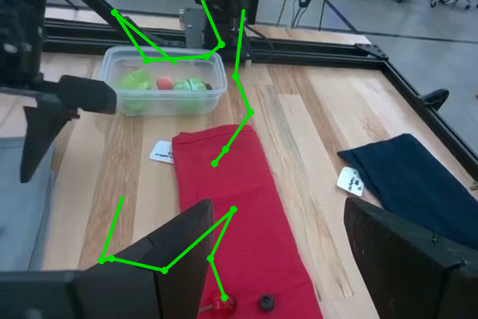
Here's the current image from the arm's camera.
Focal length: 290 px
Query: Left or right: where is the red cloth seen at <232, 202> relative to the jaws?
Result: left
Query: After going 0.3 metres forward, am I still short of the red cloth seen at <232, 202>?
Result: No.
